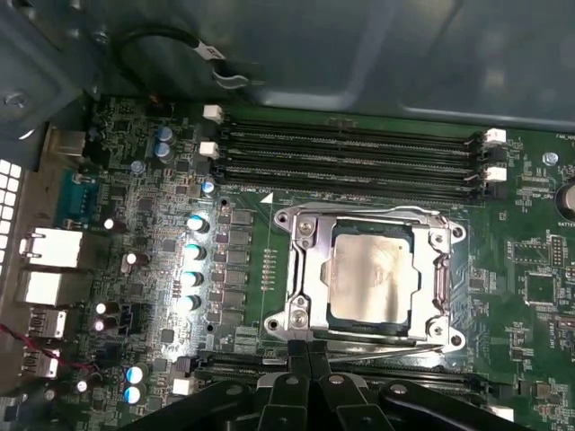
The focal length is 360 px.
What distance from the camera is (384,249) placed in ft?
0.59

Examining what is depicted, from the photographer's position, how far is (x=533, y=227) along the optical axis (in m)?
0.19

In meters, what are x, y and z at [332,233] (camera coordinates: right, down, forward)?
(0.025, 0.008, 0.187)

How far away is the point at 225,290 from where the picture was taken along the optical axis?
184 mm

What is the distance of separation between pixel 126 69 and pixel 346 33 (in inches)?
4.03

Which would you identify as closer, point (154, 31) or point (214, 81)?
point (154, 31)

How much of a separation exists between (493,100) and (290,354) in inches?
6.23

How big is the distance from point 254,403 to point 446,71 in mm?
155

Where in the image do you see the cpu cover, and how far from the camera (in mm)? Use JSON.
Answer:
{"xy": [305, 270], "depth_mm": 182}

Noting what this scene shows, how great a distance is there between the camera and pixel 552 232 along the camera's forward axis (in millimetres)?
191

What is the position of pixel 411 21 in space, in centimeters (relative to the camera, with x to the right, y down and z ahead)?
(4.7, -7.3, 13.1)

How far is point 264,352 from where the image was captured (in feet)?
0.59

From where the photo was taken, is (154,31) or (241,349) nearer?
(154,31)

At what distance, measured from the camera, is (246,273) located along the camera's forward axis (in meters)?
0.19

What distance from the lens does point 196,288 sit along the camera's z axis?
0.18m

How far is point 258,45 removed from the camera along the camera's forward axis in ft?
0.52

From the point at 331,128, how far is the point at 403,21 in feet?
0.24
